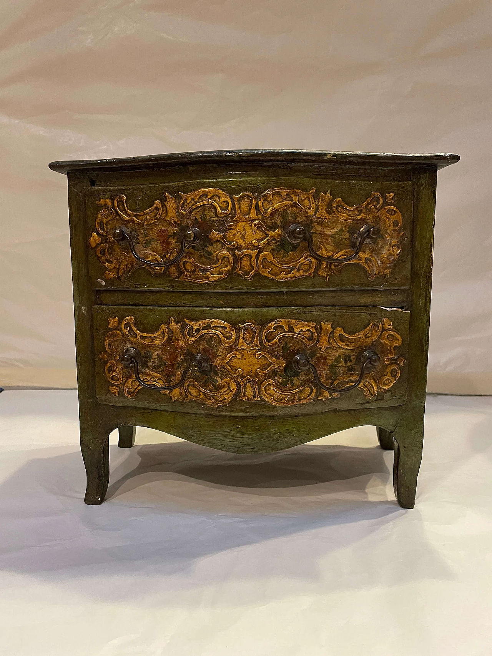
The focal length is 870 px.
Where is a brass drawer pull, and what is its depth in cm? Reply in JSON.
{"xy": [357, 241], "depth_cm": 73.9}
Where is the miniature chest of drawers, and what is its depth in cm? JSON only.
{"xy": [253, 301], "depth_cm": 74.8}
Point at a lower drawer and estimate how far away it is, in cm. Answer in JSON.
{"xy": [251, 358], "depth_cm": 75.0}
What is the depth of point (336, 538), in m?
0.752
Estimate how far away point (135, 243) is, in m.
0.753
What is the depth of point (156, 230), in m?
0.746
